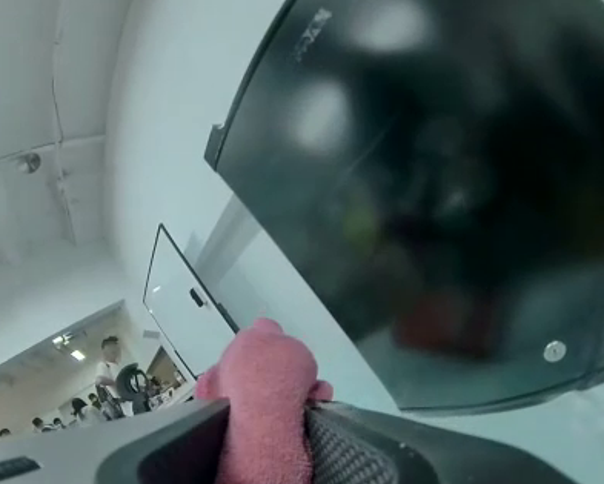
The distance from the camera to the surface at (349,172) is 7.7 in.
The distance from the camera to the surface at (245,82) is 8.4 in.
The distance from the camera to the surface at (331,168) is 8.0 in.
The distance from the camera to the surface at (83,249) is 88.9 in.
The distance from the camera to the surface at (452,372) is 7.6 in.
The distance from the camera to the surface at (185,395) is 70.9 in.
